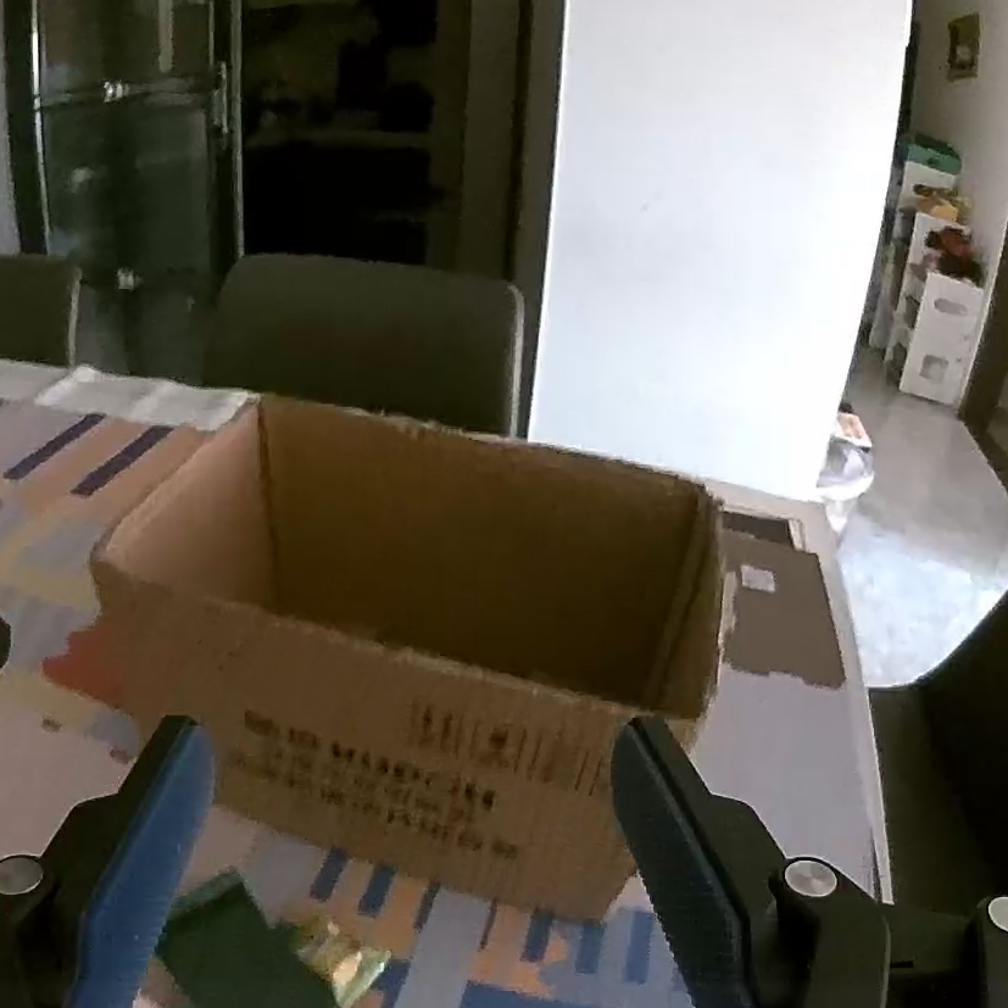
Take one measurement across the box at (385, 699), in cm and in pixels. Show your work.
Real size ≈ 20.0 cm
Edge pixels: (348, 850), (452, 431)
Size in the image = √((452 - 348)² + (850 - 431)²) = 432 px
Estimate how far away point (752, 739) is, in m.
0.391
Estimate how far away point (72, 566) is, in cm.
50.7
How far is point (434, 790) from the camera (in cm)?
26.8
